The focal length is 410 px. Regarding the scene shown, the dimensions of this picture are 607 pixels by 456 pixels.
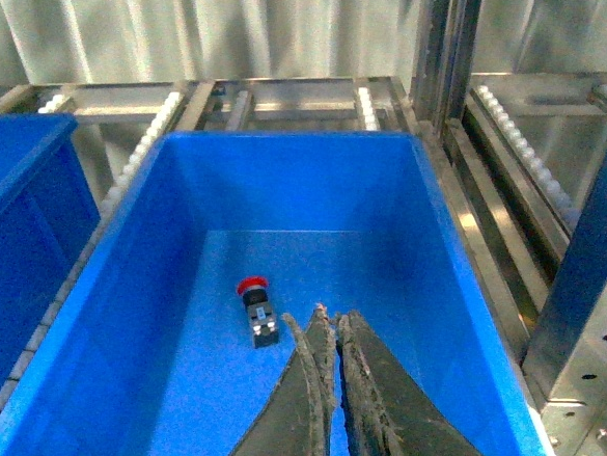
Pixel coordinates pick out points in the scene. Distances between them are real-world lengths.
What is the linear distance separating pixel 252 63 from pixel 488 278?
2.653ft

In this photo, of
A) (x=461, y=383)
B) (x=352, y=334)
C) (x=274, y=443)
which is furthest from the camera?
(x=461, y=383)

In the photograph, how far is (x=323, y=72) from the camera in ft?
3.57

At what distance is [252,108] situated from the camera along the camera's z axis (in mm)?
1075

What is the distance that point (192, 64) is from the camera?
1.09m

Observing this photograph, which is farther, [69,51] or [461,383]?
[69,51]

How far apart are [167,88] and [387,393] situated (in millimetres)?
1127

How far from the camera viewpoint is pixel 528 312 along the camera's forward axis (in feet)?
1.78

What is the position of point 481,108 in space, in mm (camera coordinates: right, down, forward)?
(444, -297, 1024)

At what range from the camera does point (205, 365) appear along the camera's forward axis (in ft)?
1.55

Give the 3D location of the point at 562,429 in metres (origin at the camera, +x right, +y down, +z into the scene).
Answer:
(0.262, 0.203, 0.412)

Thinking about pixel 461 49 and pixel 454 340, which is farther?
pixel 461 49

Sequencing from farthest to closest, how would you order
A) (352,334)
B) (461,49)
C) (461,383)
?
(461,49) > (461,383) > (352,334)

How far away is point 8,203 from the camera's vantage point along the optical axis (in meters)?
0.45

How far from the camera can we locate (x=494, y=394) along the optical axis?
0.28 m

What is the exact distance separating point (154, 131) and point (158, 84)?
0.721ft

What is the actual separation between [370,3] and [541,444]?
3.312 ft

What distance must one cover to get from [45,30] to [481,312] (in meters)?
1.23

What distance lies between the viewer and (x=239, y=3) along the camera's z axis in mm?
1010

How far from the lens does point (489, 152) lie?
2.771ft

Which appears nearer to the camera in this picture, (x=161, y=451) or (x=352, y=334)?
(x=352, y=334)

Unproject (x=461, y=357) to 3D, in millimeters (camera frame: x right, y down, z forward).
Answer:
(131, 108, 341)

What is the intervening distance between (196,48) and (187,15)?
0.08 meters
